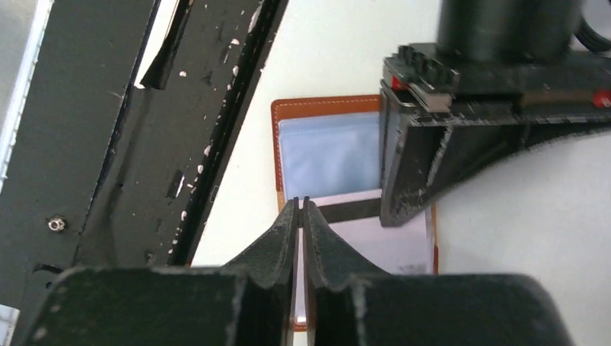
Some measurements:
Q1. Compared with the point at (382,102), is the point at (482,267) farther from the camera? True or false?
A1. true

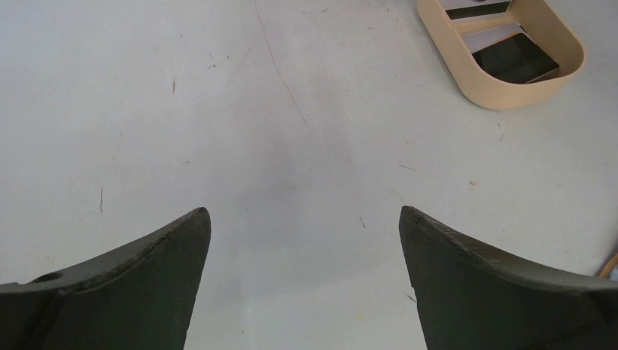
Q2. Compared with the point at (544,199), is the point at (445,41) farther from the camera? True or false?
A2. true

